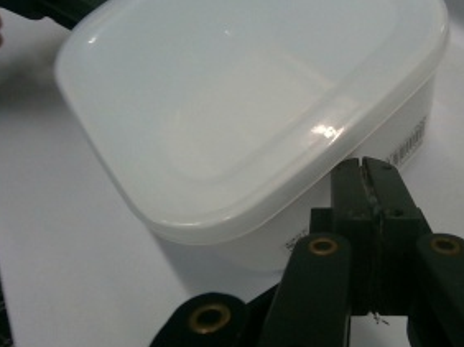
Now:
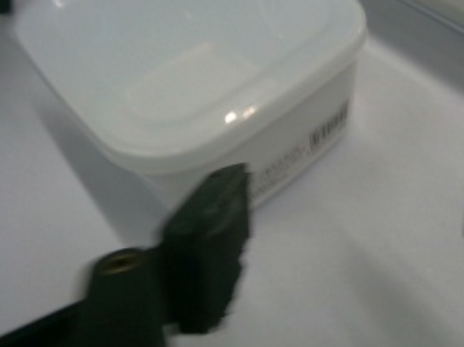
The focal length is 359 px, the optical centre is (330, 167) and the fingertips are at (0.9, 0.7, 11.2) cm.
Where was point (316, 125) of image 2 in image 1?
[393, 145]
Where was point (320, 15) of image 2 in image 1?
[390, 13]
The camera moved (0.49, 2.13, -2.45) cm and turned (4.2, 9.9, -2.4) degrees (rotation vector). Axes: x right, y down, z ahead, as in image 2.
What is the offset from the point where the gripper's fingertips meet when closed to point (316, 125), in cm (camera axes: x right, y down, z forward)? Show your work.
Match in image 1: (393, 145)
Lens distortion: small
Corrected for the turn = (393, 145) rotated by (-4.2, -9.9, 2.4) degrees = (331, 173)
Shift in y = 173 − 125 = 48 px
Pixels from centre = 173 − 167 = 6 px
Depth = (focal length × move down − pixels from centre × move ahead) / shift = (359 × 2.13 − 6 × (-2.45)) / 48 = (764.67 − (-14.7)) / 48 = 779.37 / 48 = 16.2 cm
Right of the camera = (x − centre x) × depth / focal length = (316 − 330) × 16.2 / 359 = -0.6 cm
Down from the camera = (y − centre y) × depth / focal length = (125 − 167) × 16.2 / 359 = -1.9 cm
From the fingertips = (right, down, depth) − fingertips = (-0.6, -1.9, 16.2) − (0.9, 0.7, 11.2) = (-1.5, -2.6, 5.0) cm
Between the fingers? no
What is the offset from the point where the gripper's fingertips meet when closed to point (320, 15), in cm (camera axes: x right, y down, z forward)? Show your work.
Match in image 1: (390, 13)
Lens distortion: small
Corrected for the turn = (390, 13) rotated by (-4.2, -9.9, 2.4) degrees = (332, 47)
Shift in y = 47 − 15 = 32 px
Pixels from centre = 47 − 167 = -120 px
Depth = (focal length × move down − pixels from centre × move ahead) / shift = (359 × 2.13 − (-120) × (-2.45)) / 32 = (764.67 − 294) / 32 = 470.67 / 32 = 14.7 cm
Right of the camera = (x − centre x) × depth / focal length = (320 − 330) × 14.7 / 359 = -0.4 cm
Down from the camera = (y − centre y) × depth / focal length = (15 − 167) × 14.7 / 359 = -6.2 cm
From the fingertips = (right, down, depth) − fingertips = (-0.4, -6.2, 14.7) − (0.9, 0.7, 11.2) = (-1.3, -6.9, 3.5) cm
Between the fingers? no
